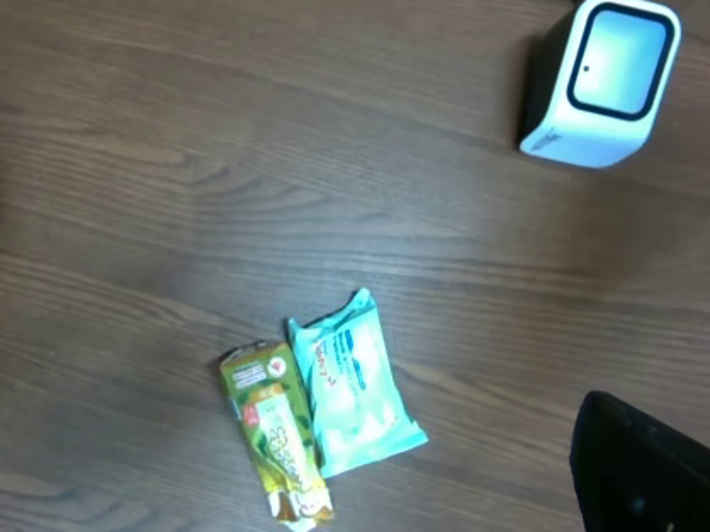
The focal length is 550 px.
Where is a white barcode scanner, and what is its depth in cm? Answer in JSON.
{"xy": [605, 50], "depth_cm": 43.8}
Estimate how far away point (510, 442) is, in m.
0.463
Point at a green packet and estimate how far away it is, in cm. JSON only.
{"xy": [259, 371], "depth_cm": 41.5}
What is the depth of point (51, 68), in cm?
48.0
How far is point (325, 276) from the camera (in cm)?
47.1
